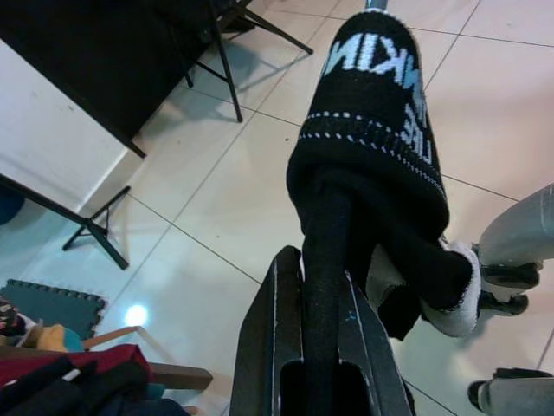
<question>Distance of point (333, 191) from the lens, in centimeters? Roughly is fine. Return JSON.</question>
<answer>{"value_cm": 9}</answer>
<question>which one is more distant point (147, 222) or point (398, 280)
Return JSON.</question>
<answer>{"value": "point (147, 222)"}</answer>
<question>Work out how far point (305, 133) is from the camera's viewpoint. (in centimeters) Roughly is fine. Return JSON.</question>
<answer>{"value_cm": 11}</answer>
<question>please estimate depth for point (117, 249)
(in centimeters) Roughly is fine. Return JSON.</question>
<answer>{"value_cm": 120}</answer>
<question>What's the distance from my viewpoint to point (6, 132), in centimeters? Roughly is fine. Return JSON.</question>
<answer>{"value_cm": 100}</answer>
